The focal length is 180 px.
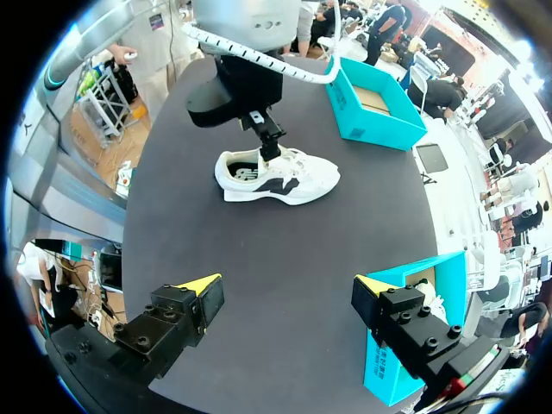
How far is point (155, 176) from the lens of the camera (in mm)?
402

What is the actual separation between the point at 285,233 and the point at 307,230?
0.052 metres

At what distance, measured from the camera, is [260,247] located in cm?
39.7

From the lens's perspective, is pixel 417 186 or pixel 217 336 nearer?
pixel 217 336

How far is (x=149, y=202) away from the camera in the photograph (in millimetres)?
380

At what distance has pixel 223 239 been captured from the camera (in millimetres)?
388

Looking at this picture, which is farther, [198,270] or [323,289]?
[323,289]

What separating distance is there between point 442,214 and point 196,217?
232.5 cm

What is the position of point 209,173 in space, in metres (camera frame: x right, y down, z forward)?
(-0.204, -0.099, 0.429)

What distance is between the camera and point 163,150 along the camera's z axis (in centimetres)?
42.7

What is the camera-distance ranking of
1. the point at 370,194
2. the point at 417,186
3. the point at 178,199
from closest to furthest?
the point at 178,199 → the point at 370,194 → the point at 417,186

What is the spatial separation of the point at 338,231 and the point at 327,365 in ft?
1.160

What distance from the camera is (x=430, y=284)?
15.60 inches

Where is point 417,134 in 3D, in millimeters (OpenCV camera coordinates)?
(440, -268, 465)

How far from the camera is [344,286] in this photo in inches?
15.59

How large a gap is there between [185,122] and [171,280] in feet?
1.542

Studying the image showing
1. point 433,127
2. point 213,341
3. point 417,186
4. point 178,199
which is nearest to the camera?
point 213,341

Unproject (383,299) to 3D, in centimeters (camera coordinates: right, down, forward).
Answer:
(4.6, 4.2, 7.1)

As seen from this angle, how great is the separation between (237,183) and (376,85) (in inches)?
31.16

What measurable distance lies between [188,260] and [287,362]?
13.20 inches

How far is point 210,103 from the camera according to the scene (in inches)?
6.29

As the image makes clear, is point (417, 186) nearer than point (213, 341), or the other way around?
point (213, 341)

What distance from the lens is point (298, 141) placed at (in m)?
0.498
